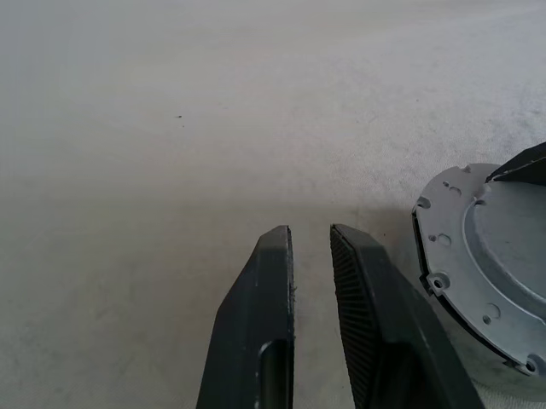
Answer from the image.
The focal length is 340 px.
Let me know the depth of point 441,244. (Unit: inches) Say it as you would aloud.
Five inches
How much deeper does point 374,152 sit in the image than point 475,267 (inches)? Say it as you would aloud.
Four inches
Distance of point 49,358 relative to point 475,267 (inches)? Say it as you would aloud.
Six inches
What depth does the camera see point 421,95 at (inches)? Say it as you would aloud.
Ten inches
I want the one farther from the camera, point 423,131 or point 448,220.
Point 423,131
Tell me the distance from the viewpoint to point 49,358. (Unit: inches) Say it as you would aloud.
Five inches
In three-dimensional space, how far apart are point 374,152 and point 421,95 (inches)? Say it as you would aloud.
Three inches
